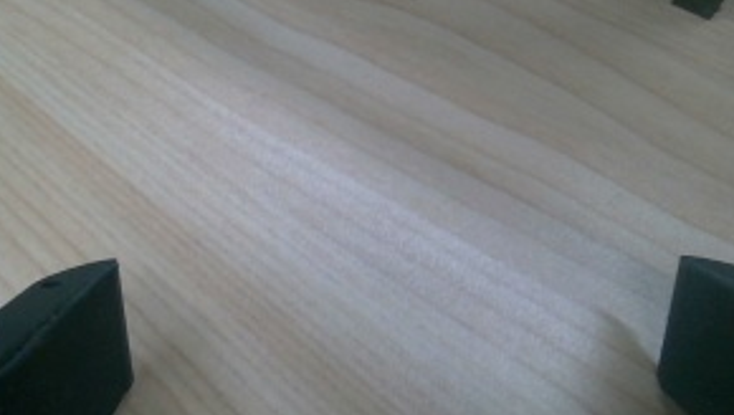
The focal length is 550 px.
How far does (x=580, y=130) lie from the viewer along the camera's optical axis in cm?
14.9

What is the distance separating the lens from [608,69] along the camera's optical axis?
0.159 meters

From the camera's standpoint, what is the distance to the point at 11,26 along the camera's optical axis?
0.156 m

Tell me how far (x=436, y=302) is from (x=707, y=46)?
0.113m

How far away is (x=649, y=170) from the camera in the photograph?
143 millimetres

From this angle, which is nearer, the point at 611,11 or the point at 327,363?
the point at 327,363

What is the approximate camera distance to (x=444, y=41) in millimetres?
163

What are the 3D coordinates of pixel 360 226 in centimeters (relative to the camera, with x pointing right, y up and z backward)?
(-0.2, -0.5, -13.2)

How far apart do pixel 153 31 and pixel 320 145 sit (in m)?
0.063

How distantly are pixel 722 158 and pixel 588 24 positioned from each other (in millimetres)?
54

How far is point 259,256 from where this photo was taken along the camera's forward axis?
0.127 m

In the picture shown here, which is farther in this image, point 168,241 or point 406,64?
point 406,64

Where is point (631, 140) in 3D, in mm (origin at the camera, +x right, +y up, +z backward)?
(68, 17, -147)

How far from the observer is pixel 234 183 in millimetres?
136

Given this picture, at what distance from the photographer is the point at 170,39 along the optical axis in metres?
0.157

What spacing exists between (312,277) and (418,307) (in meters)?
0.025

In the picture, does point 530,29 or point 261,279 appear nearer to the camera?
point 261,279

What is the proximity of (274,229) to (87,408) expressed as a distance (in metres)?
0.064

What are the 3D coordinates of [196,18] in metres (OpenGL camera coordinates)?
(-0.050, 0.055, -0.162)

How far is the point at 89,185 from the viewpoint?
135 mm

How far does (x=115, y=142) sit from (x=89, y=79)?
0.075ft
